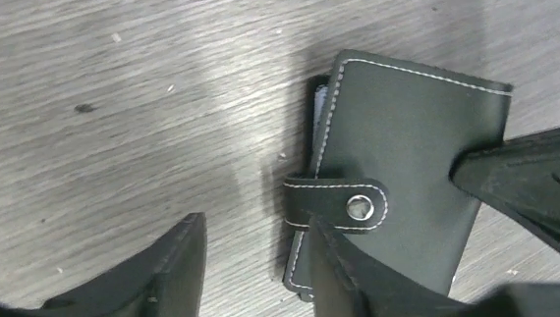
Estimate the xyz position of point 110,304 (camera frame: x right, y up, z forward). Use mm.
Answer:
(-29, -25, 70)

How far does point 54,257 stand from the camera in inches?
5.82

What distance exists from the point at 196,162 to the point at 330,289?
0.081 metres

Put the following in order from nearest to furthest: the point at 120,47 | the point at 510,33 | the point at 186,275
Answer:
the point at 186,275, the point at 120,47, the point at 510,33

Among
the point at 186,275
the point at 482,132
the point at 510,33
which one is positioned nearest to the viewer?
the point at 186,275

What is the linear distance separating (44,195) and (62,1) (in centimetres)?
6.5

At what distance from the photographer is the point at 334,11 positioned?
177 millimetres

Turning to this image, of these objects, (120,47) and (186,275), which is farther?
(120,47)

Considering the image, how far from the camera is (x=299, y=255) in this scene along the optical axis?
182 millimetres

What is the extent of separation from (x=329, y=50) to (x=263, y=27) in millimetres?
31

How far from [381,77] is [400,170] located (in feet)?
0.127

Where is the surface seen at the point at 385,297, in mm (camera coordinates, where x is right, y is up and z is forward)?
(19, -25, 75)

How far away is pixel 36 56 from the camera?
13.4cm

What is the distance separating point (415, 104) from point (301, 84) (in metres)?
0.046

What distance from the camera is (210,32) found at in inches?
6.17

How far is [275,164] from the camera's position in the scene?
179 millimetres

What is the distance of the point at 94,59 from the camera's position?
0.463 ft

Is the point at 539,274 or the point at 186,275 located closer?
the point at 186,275

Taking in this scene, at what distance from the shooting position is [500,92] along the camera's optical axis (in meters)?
0.163

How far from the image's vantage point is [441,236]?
0.606 feet

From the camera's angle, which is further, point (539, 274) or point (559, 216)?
point (539, 274)

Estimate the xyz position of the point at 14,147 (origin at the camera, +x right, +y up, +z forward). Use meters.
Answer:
(-0.088, 0.004, 0.136)

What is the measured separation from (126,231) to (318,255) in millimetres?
77
